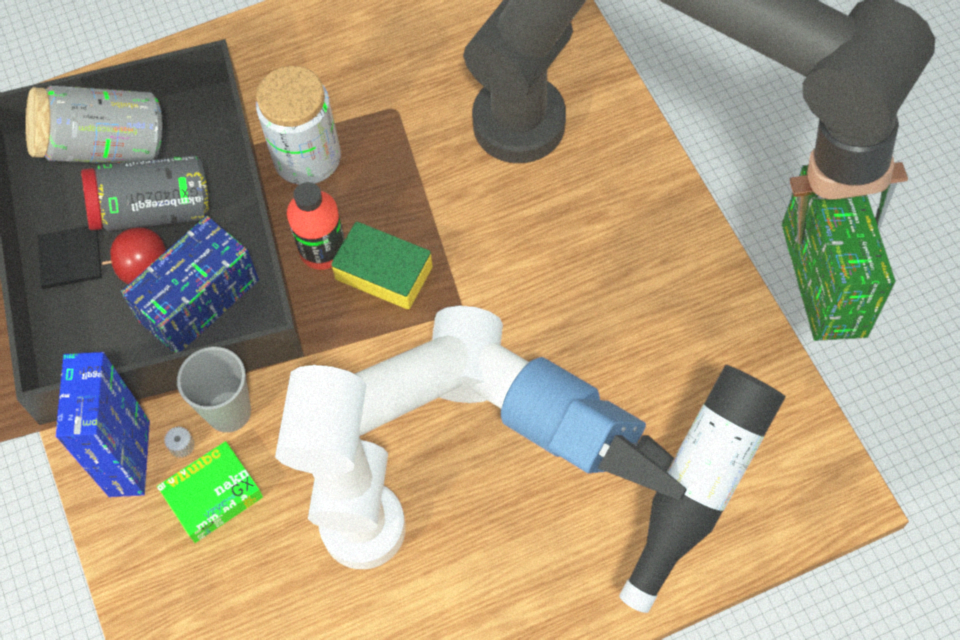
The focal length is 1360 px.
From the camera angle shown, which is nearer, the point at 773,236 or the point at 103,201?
the point at 103,201

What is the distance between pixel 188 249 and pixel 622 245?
0.494 meters

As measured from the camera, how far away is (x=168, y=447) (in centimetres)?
146.6

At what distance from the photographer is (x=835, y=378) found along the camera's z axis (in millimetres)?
2272

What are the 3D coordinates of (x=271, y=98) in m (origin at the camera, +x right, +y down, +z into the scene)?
(-0.233, -0.247, 1.520)

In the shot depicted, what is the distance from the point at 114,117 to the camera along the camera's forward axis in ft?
4.978

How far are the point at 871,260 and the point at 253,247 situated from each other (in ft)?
2.277

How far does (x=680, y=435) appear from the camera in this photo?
147.7cm

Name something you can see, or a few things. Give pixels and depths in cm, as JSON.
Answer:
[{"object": "bottle", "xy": [703, 477], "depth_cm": 119.0}]

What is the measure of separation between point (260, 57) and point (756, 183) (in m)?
1.063

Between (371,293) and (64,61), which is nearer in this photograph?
(371,293)

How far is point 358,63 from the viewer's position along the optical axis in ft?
5.594

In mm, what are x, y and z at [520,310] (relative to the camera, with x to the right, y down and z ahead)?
(46, -11, 1548)

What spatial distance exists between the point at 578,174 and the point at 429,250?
21.4cm

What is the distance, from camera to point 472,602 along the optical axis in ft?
4.608

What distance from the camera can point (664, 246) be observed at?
1578 millimetres

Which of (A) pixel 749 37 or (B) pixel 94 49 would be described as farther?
(B) pixel 94 49

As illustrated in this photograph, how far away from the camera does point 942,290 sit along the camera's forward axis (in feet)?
7.664
